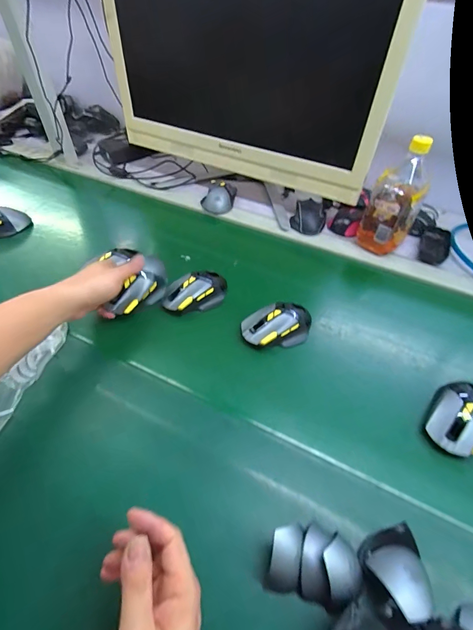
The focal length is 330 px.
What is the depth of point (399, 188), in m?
0.567
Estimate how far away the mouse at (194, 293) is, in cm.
55.2
